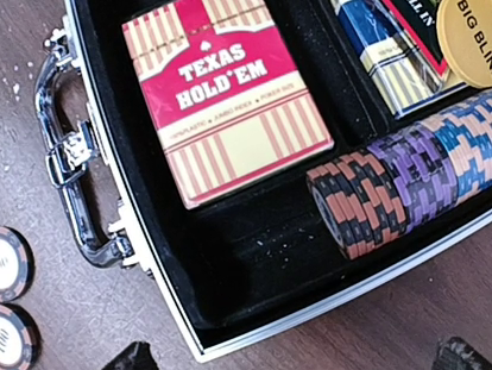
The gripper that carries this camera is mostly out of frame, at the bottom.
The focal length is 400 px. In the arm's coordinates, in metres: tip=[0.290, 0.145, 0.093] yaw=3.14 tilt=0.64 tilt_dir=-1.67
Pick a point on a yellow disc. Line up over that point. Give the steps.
Yellow disc: at (473, 30)
Where the gripper would land: (288, 322)
Gap right in the image ~ 0.085 m
Gap up in the image ~ 0.120 m
Image right, in the arm's axes = (cos(yaw), sin(yaw)) = (cos(3.14), sin(3.14)) = (-1.000, 0.002)
Image up, in the arm's axes = (-sin(yaw), cos(yaw)) = (-0.002, -1.000)
Move = gap right * image right + gap up * image up = 0.085 * (-1.000, 0.002) + 0.120 * (-0.002, -1.000) = (-0.085, -0.120) m
Goal = tip + move = (0.290, 0.145) + (-0.085, -0.120) = (0.205, 0.025) m
Distance to move = sqrt((-0.085)**2 + (-0.120)**2) = 0.147 m
Lined up to begin with (within 0.02 m)? 0.147 >= 0.02, so no
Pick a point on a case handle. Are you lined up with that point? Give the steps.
Case handle: at (69, 151)
Where the gripper would land: (288, 322)
Gap right in the image ~ -0.095 m
Gap up in the image ~ 0.070 m
Image right, in the arm's axes = (cos(yaw), sin(yaw)) = (cos(3.14), sin(3.14)) = (-1.000, 0.002)
Image up, in the arm's axes = (-sin(yaw), cos(yaw)) = (-0.002, -1.000)
Move = gap right * image right + gap up * image up = -0.095 * (-1.000, 0.002) + 0.070 * (-0.002, -1.000) = (0.095, -0.070) m
Goal = tip + move = (0.290, 0.145) + (0.095, -0.070) = (0.385, 0.075) m
Distance to move = sqrt(0.095**2 + (-0.070)**2) = 0.118 m
Lined up (within 0.02 m)? 0.118 >= 0.02, so no
